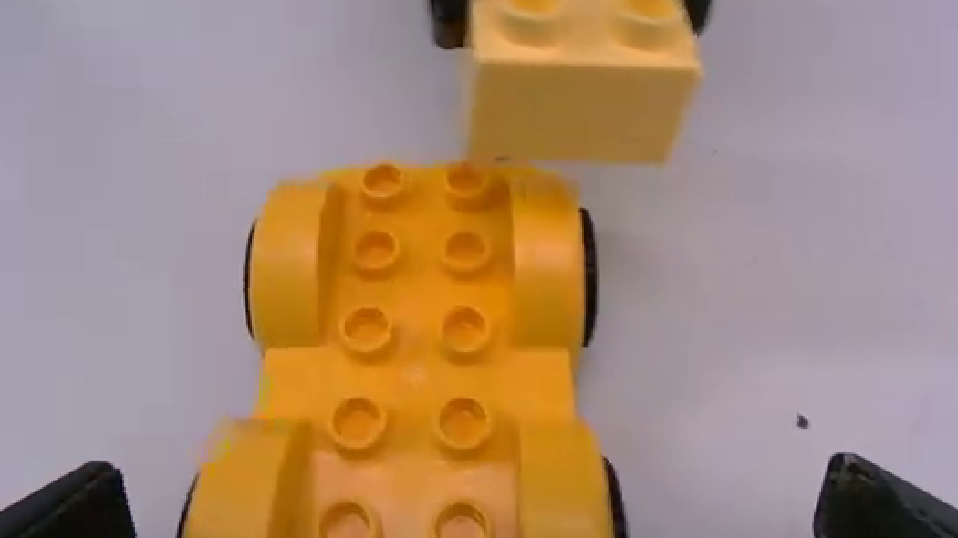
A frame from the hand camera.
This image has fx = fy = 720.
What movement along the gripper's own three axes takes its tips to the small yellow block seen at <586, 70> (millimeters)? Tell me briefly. You'd move 15 mm right, 51 mm up and 26 mm forward.
